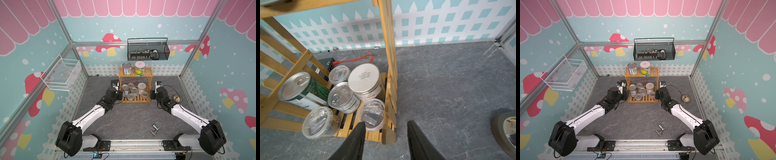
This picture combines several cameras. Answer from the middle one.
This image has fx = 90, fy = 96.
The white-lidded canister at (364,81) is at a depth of 0.224 m.
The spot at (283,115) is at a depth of 0.347 m.
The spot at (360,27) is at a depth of 0.451 m.
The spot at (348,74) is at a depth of 0.303 m.
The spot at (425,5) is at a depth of 0.358 m.
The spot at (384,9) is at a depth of 0.104 m.
